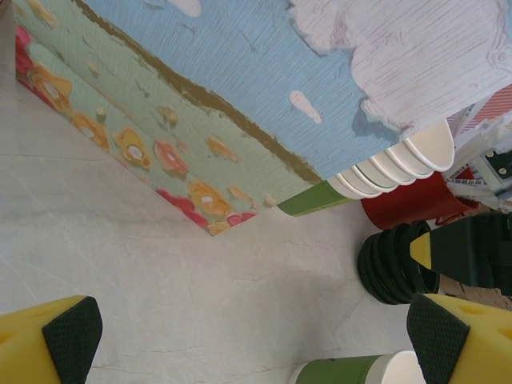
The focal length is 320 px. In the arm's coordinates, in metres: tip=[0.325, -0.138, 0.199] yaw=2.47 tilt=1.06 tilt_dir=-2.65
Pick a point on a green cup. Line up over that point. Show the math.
Green cup: pixel (397, 368)
Spot straight below the gripper: (108, 336)
Error right in the picture ≈ 0.170 m
Error up in the picture ≈ -0.022 m
Picture right, in the arm's axes = (cos(yaw), sin(yaw)) = (cos(2.47), sin(2.47)) = (-0.783, 0.622)
Picture up, in the arm's axes = (-sin(yaw), cos(yaw)) = (-0.622, -0.783)
Move = error right × picture right + error up × picture up = 0.170 × (-0.783, 0.622) + (-0.022) × (-0.622, -0.783) = (-0.119, 0.123) m
Goal = tip + move = (0.325, -0.138) + (-0.119, 0.123) = (0.206, -0.015) m
Length of the move = √((-0.119)² + 0.123²) = 0.171 m
Lined up before moving (within 0.02 m)? 0.171 ≥ 0.02, so no
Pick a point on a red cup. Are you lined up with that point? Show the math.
Red cup: pixel (427, 199)
Spot straight below the gripper: (108, 336)
Error right in the picture ≈ 0.325 m
Error up in the picture ≈ 0.157 m
Picture right, in the arm's axes = (cos(yaw), sin(yaw)) = (cos(2.47), sin(2.47)) = (-0.783, 0.622)
Picture up, in the arm's axes = (-sin(yaw), cos(yaw)) = (-0.622, -0.783)
Move = error right × picture right + error up × picture up = 0.325 × (-0.783, 0.622) + 0.157 × (-0.622, -0.783) = (-0.352, 0.079) m
Goal = tip + move = (0.325, -0.138) + (-0.352, 0.079) = (-0.027, -0.059) m
Length of the move = √((-0.352)² + 0.079²) = 0.361 m
Lined up (within 0.02 m)? 0.361 ≥ 0.02, so no
